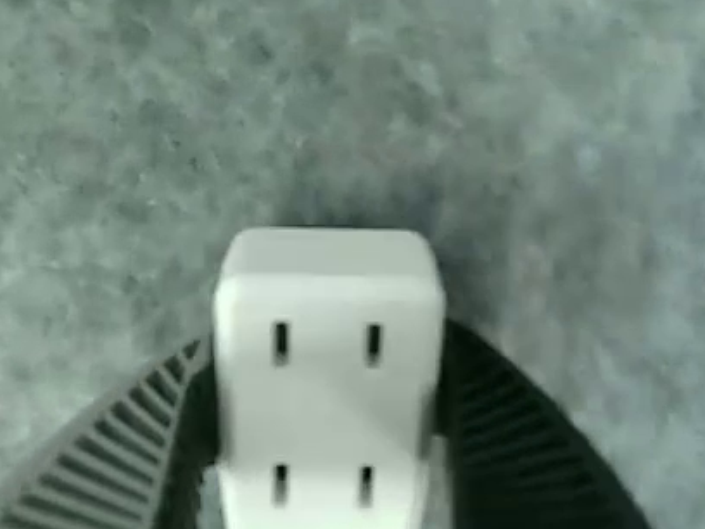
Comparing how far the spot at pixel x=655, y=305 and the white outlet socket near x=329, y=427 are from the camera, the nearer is the white outlet socket near x=329, y=427.
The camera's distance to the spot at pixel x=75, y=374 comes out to 12 cm.
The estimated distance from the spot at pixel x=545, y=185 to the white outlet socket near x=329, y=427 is 5 cm.
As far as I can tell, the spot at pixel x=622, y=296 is 12 cm from the camera.
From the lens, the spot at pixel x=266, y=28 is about 11 cm away.
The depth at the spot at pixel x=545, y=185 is 12 cm.
